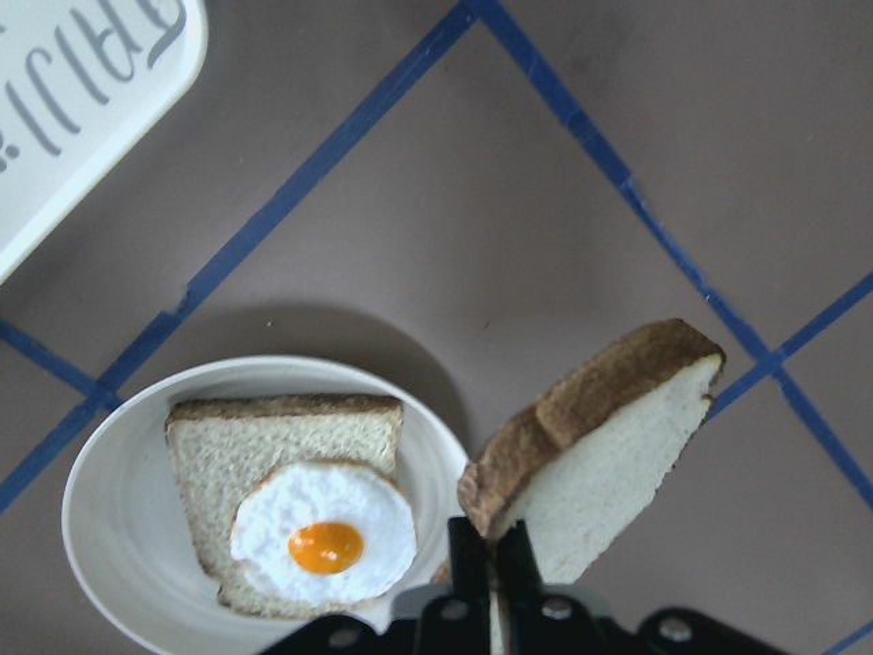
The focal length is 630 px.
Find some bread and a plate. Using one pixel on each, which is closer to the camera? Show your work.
Bread: pixel (583, 457), depth ≈ 15.1 cm
Plate: pixel (131, 558), depth ≈ 32.2 cm
Compare the depths: 15.1 < 32.2
Closer: bread
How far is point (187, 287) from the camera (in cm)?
27.9
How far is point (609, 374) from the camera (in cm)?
15.1
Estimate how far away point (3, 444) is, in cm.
29.9
